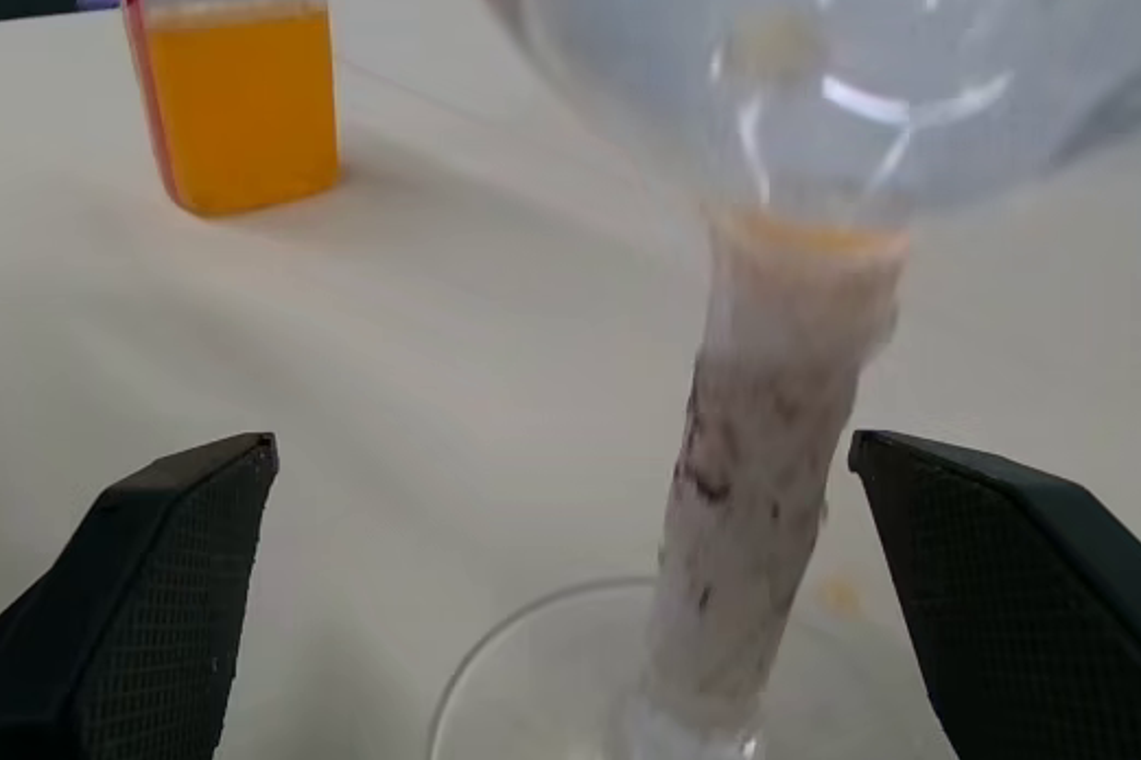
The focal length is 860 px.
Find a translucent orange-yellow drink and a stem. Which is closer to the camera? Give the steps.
Translucent orange-yellow drink: at (239, 88), depth ≈ 27.2 cm
Stem: at (803, 306), depth ≈ 7.0 cm
Comparison: 7.0 < 27.2
Closer: stem
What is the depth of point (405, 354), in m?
0.206
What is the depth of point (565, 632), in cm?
13.1
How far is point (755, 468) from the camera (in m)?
0.084
